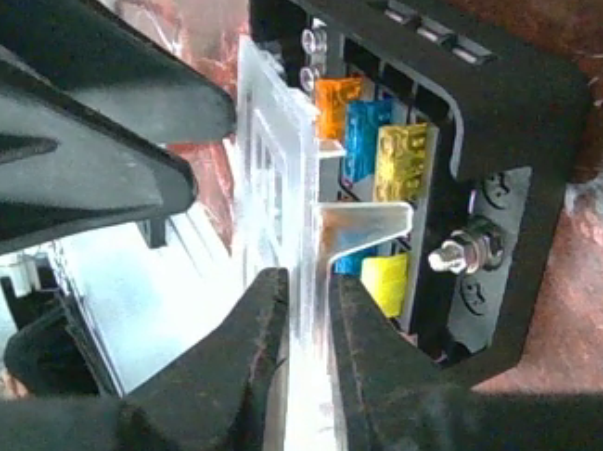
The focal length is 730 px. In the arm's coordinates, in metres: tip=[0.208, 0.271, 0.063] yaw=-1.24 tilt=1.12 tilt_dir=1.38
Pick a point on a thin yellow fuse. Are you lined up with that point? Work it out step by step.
Thin yellow fuse: pixel (399, 169)
Going straight down, the gripper lands at: (404, 250)
Error right in the picture ≈ 0.000 m
Error up in the picture ≈ 0.020 m
Picture right, in the arm's axes = (cos(yaw), sin(yaw)) = (cos(-1.24), sin(-1.24)) = (0.325, -0.946)
Picture up, in the arm's axes = (-sin(yaw), cos(yaw)) = (0.946, 0.325)
Move = error right · picture right + error up · picture up = 0.000 · (0.325, -0.946) + 0.020 · (0.946, 0.325) = (0.019, 0.007) m
New position = tip + move = (0.208, 0.271) + (0.019, 0.007) = (0.227, 0.278) m
Length of the move = √(0.019² + 0.007²) = 0.02025 m
Lined up (within 0.02 m)? 0.02025 ≥ 0.02, so no
